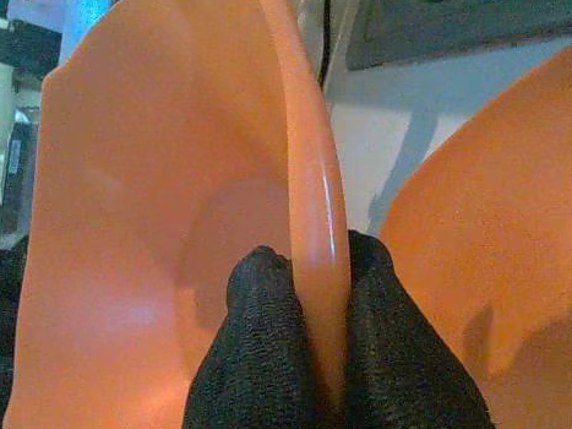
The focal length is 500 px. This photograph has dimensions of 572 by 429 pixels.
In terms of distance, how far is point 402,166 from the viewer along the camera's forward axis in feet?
1.012

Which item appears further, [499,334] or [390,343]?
[499,334]

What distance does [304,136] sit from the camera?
84 millimetres

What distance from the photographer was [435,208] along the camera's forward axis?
0.777 ft

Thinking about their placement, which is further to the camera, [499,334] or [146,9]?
[499,334]

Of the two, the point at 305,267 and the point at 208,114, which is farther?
the point at 208,114

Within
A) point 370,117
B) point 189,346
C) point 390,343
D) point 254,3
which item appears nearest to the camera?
point 390,343

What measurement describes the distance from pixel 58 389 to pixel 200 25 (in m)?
0.168

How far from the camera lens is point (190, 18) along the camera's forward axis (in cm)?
14.6

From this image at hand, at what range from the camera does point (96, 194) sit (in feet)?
0.717

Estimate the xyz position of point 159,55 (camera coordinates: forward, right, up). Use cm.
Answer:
(17.2, -4.4, 5.5)

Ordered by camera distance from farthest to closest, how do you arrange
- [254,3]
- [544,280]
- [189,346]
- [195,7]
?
1. [189,346]
2. [544,280]
3. [195,7]
4. [254,3]

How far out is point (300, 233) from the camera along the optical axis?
7.9 centimetres

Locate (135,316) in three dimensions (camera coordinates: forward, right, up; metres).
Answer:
(0.223, -0.069, -0.047)

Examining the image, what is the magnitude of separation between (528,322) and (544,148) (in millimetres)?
63

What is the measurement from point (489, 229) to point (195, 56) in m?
0.133

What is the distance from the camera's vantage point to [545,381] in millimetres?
164

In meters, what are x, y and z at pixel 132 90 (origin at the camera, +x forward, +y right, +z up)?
(0.190, -0.059, 0.048)

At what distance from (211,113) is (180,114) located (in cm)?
1.6

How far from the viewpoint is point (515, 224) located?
0.190 m

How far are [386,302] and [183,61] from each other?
0.126 m

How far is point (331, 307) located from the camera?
0.074m

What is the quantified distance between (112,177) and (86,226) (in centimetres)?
2.6
